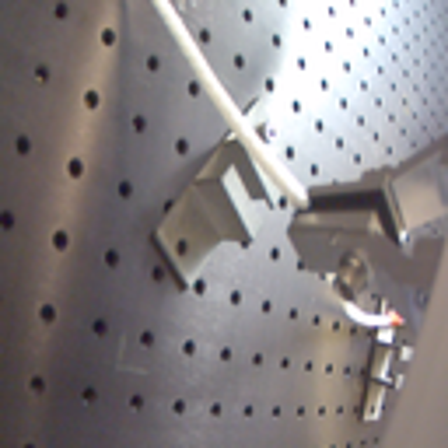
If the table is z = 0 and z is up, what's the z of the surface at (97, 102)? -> 0.0 cm
